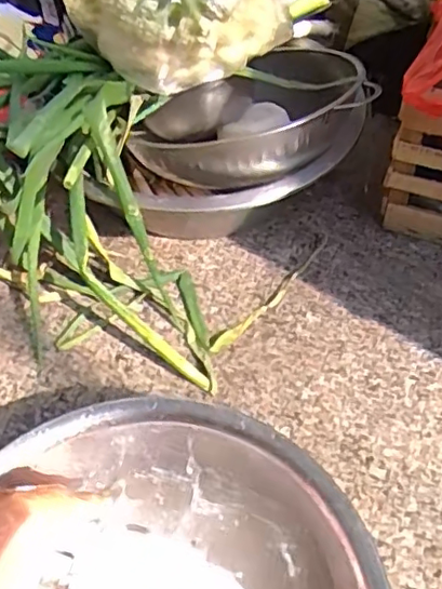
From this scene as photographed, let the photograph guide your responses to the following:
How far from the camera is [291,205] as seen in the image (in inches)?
33.93

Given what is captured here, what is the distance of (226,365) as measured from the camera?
695 mm

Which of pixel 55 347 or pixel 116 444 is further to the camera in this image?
pixel 55 347

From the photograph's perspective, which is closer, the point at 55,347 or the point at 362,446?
the point at 362,446

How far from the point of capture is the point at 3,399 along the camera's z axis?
68.0 centimetres

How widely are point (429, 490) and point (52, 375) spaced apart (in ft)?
1.319

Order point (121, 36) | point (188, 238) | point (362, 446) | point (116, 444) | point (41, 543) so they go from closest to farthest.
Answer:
point (41, 543) → point (116, 444) → point (362, 446) → point (121, 36) → point (188, 238)

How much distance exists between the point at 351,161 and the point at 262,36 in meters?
0.299

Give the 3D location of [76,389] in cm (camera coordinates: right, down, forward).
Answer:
(-15.5, 10.1, 68.3)

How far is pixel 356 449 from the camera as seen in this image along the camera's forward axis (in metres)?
0.628

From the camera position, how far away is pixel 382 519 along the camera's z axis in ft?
1.919

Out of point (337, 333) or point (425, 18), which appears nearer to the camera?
point (337, 333)

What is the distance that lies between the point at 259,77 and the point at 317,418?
1.250 ft

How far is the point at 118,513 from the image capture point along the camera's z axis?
1.815ft

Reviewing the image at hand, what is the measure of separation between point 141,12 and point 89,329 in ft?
1.160

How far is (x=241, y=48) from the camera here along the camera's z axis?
685mm

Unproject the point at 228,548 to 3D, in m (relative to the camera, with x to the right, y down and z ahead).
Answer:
(0.006, 0.211, 0.539)

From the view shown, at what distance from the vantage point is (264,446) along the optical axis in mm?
527

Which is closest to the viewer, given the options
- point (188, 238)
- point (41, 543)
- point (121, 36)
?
point (41, 543)

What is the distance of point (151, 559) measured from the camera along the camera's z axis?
538 mm

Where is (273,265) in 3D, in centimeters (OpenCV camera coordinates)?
(6.7, -3.7, 79.4)

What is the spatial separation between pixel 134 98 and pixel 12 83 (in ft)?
0.501

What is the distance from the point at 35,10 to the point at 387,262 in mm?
841
